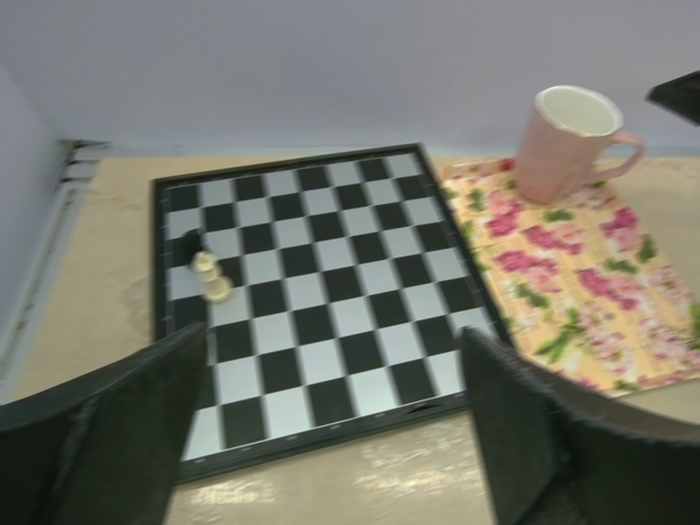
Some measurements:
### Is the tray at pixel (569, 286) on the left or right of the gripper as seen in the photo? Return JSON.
{"result": "right"}

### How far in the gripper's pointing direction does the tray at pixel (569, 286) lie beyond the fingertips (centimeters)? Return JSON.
{"result_cm": 20}

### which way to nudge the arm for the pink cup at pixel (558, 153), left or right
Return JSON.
{"result": "right"}

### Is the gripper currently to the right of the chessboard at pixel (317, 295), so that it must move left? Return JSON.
{"result": true}

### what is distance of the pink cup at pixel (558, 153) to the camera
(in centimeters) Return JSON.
{"result_cm": 43}

